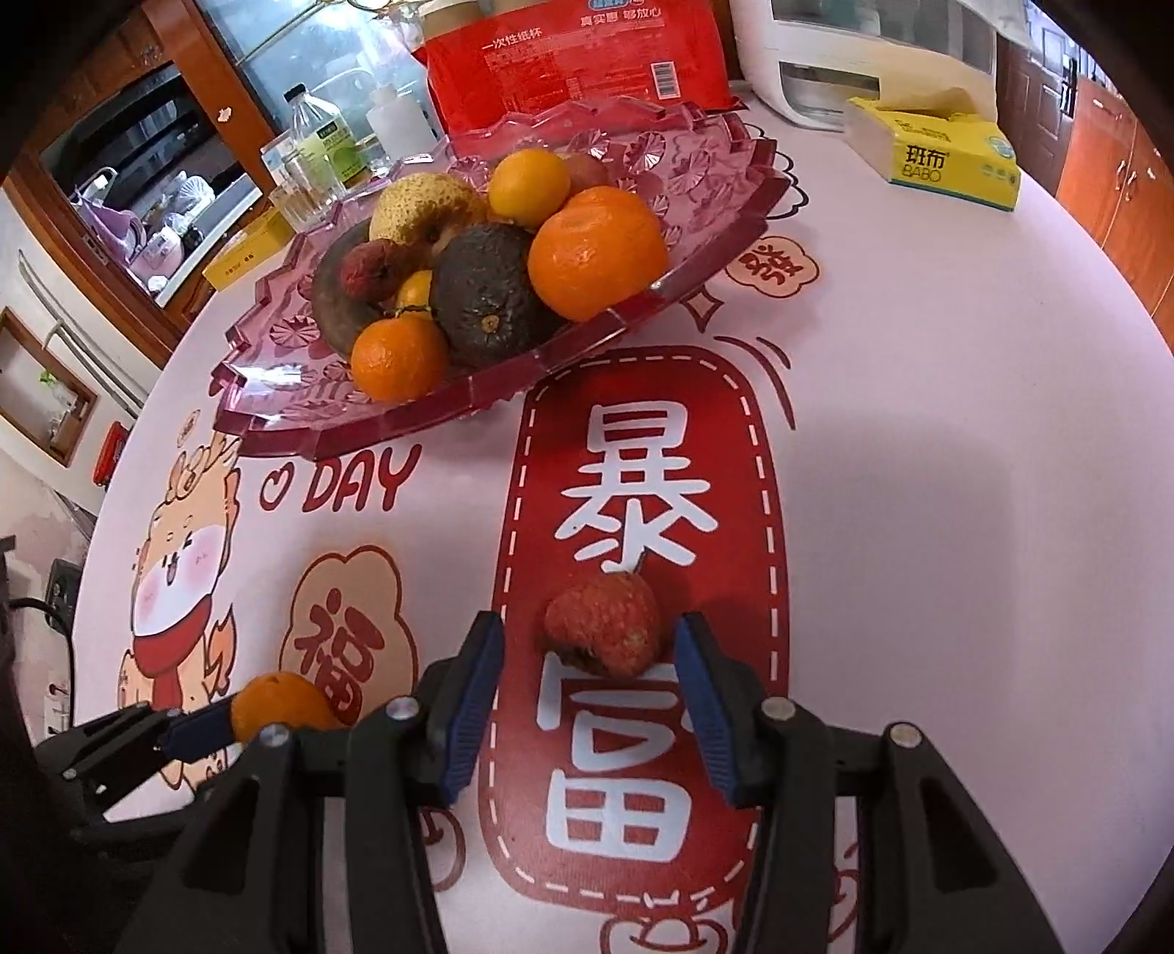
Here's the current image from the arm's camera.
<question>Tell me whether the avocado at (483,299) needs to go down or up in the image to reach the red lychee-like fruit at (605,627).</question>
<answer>down</answer>
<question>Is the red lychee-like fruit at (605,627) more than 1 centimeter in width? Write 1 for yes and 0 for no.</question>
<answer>1</answer>
